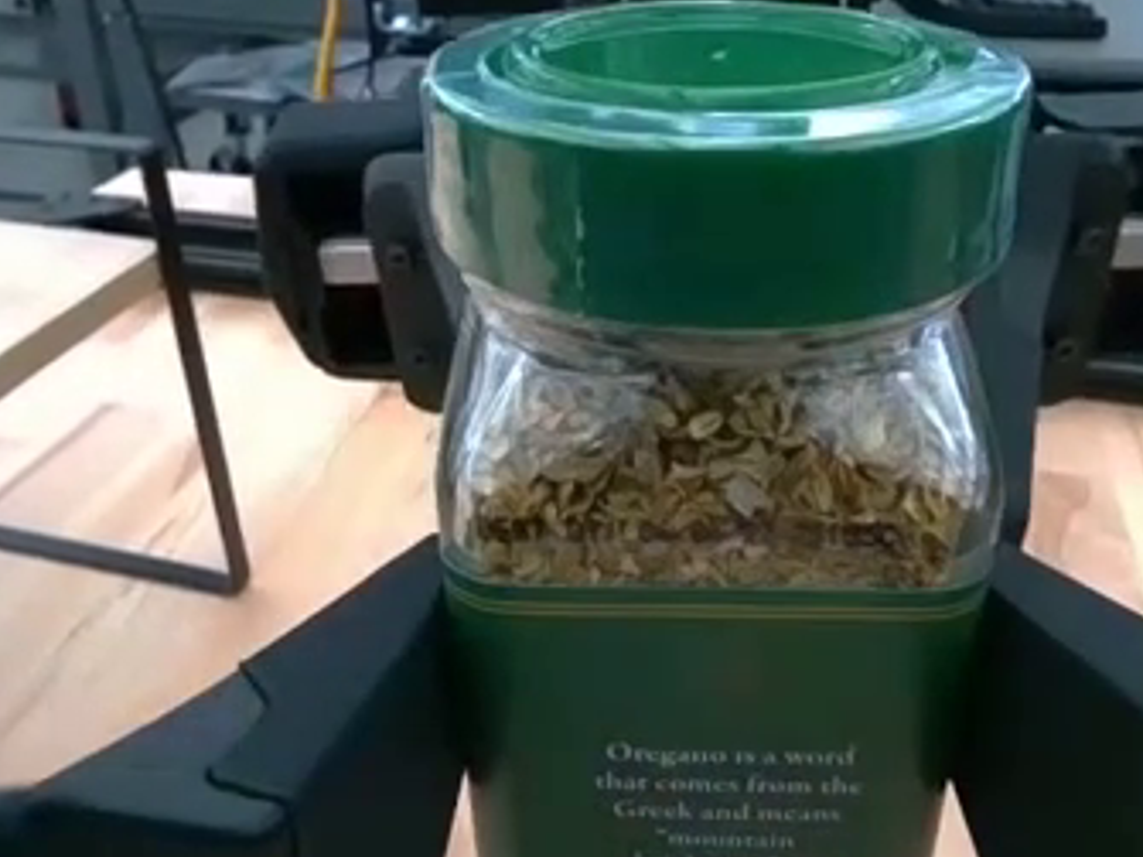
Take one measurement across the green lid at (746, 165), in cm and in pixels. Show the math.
Physical size ≈ 3.8 cm
Edge pixels: (431, 165), (1015, 165)
Size in the image = 1015 − 431 = 584 px
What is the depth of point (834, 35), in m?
0.087
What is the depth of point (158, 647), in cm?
40.5
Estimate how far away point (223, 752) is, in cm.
6.2
